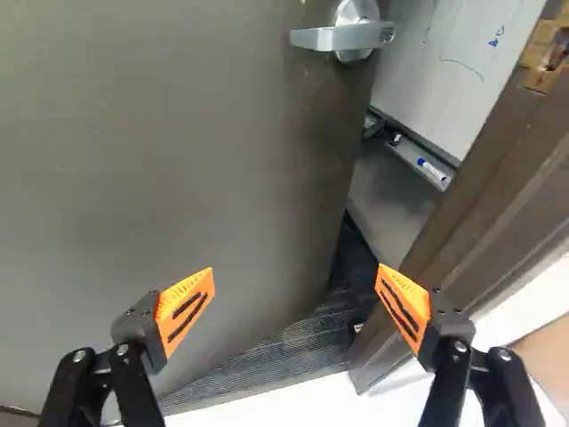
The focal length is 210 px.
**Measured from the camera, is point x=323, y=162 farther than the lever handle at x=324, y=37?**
yes

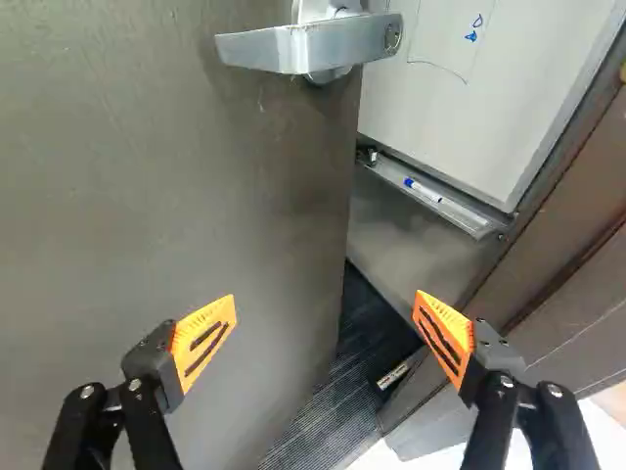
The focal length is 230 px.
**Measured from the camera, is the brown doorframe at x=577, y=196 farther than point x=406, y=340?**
no

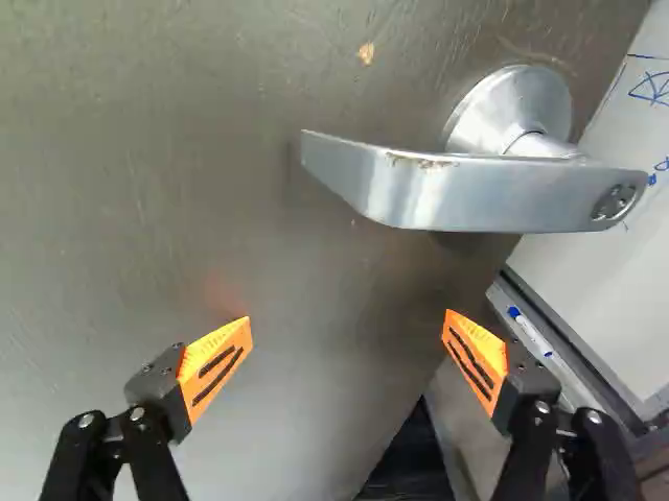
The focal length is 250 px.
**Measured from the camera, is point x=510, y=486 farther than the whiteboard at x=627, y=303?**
no

